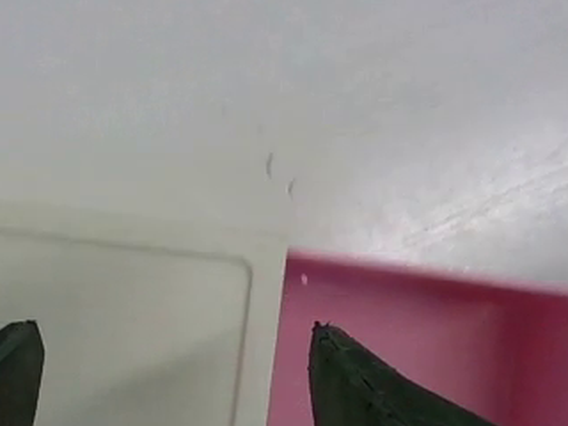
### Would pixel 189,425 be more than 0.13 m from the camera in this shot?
Yes

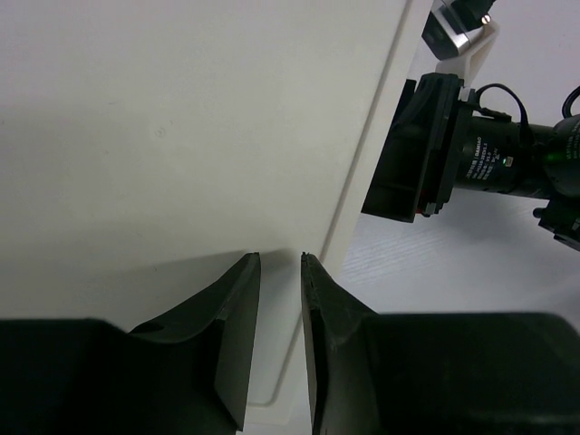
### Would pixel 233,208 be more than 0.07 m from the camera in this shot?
Yes

